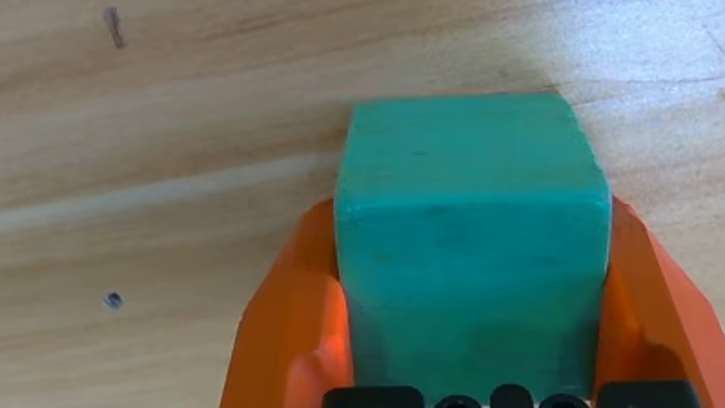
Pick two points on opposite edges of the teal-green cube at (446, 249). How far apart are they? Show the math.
Actual size ≈ 4.0 cm
Opposite edges: (338, 254), (610, 243)
Apparent size = √((610 - 338)² + (254 - 243)²) = 272 px
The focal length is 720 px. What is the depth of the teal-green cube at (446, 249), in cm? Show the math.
Distance from the camera = focal length · actual size / apparent size = 720 · 4.0 / 272 = 10.6 cm
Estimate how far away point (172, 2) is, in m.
0.131
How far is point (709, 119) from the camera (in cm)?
14.0
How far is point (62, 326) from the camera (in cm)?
16.5
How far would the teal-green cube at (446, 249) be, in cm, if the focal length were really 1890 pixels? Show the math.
Distance from the camera = focal length · actual size / apparent size = 1890 · 4.0 / 272 = 27.8 cm
